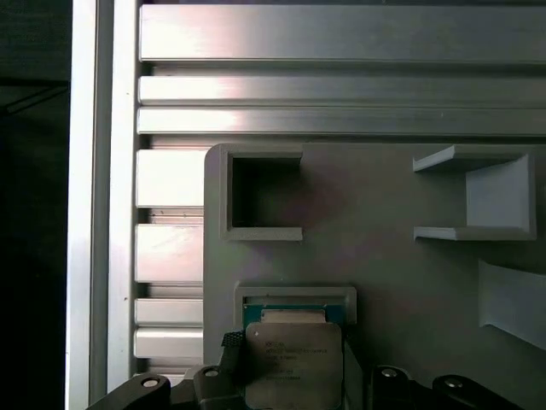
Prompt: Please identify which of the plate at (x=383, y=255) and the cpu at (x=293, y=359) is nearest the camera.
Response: The cpu.

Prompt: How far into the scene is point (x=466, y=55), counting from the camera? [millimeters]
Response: 181mm.

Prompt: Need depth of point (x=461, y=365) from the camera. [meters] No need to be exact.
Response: 0.17m.

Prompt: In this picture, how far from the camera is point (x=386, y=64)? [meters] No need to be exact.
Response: 0.18m.

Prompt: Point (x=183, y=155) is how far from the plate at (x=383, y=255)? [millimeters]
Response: 117mm.

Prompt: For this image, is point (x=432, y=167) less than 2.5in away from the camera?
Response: No.

